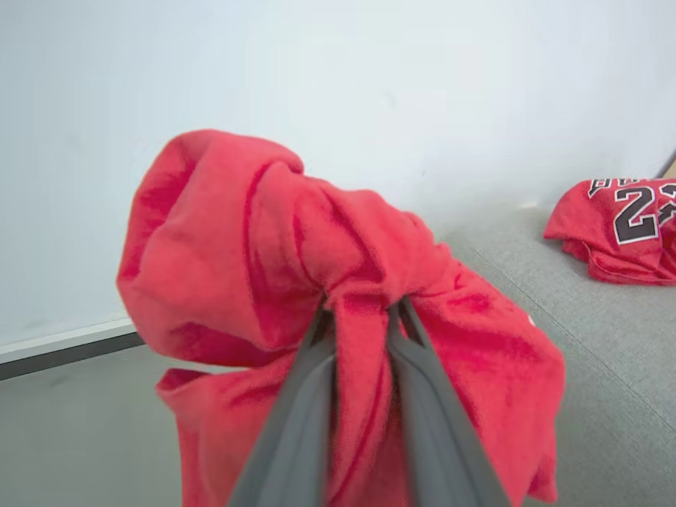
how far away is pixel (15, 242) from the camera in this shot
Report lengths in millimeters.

Depth: 445 mm.

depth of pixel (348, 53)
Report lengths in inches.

Looks like 20 in.

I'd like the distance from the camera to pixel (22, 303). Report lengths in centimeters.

It's about 49 cm away.

